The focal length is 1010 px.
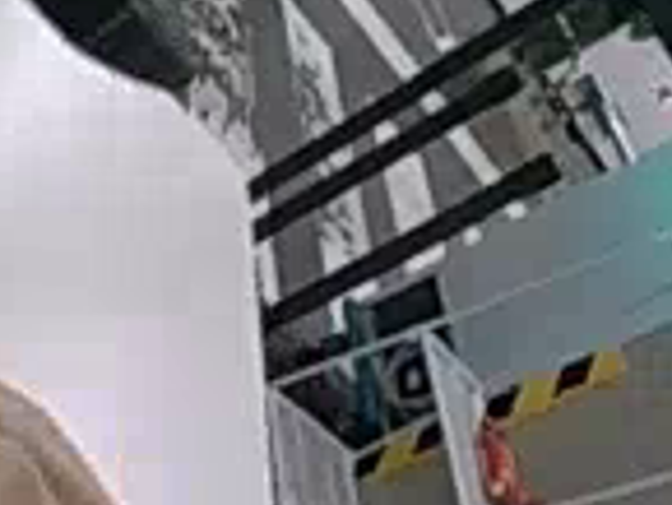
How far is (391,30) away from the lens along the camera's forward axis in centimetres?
676.1

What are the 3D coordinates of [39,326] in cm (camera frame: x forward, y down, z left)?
(55.1, 4.1, 16.8)

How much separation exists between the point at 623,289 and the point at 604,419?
34.6 centimetres

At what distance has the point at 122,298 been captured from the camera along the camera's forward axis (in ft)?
2.104

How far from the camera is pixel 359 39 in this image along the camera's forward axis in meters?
5.785

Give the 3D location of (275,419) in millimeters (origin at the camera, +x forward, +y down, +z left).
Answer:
(2421, 403, 151)

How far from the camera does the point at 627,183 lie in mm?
2777

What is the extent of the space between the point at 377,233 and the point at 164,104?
345.7 cm

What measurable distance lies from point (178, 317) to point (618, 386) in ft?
6.277

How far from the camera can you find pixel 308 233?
3.570 metres

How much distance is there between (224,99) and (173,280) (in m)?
2.808

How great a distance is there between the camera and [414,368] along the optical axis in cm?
282.1

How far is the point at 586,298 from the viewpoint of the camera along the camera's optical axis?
2.614 meters

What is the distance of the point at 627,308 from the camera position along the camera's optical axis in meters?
2.539

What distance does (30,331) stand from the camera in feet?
1.774

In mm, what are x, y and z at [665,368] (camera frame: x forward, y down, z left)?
(2402, 266, -718)
